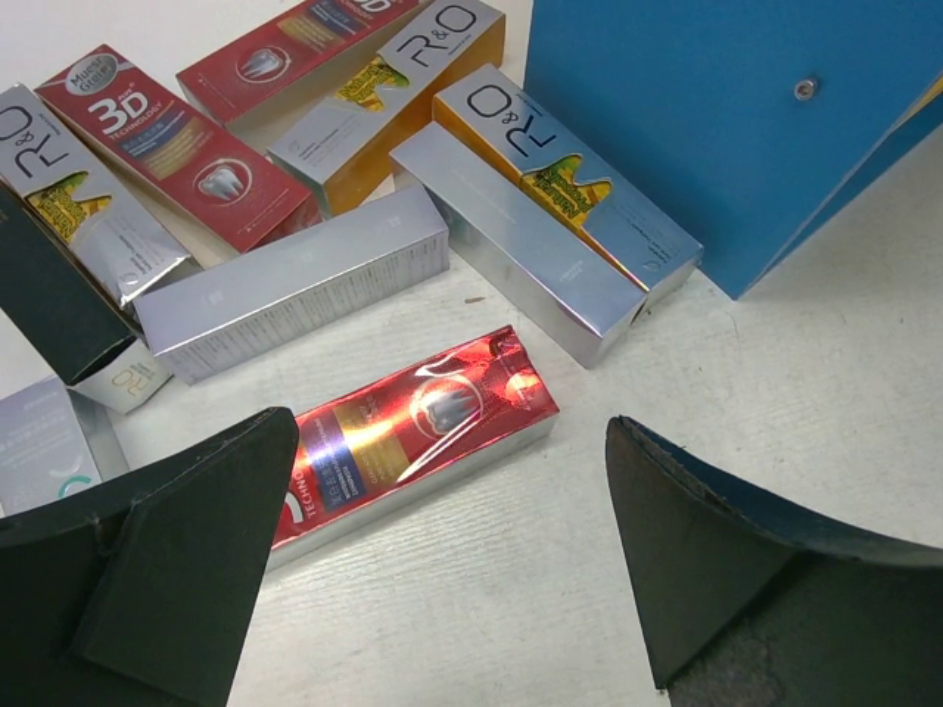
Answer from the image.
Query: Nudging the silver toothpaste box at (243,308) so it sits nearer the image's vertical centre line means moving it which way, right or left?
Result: Right.
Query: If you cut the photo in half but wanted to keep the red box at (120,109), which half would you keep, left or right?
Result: Left.
